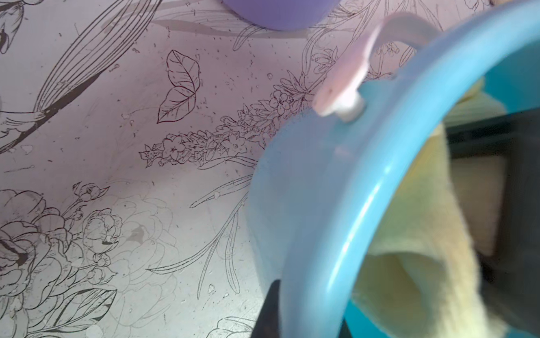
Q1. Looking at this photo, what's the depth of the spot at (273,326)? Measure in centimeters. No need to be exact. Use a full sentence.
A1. From the viewpoint of this photo, the spot at (273,326) is 8 centimeters away.

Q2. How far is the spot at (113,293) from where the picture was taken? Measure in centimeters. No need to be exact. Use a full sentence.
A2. In camera coordinates, the spot at (113,293) has a depth of 24 centimeters.

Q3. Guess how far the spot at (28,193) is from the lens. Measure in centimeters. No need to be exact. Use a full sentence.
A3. From the lens, the spot at (28,193) is about 24 centimeters away.

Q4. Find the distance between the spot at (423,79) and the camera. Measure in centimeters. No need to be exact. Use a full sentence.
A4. Along the camera's viewing axis, the spot at (423,79) is 6 centimeters out.

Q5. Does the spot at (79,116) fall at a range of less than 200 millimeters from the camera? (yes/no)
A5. no

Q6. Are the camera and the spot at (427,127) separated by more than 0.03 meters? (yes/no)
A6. yes

